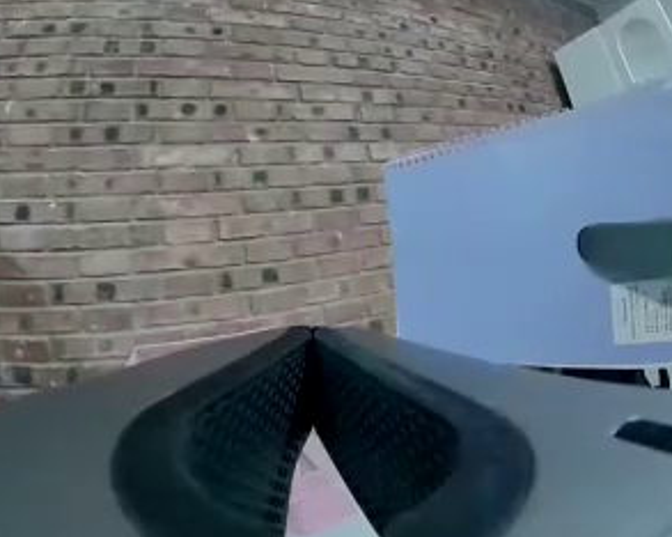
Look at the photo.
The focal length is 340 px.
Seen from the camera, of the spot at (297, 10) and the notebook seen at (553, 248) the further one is the spot at (297, 10).
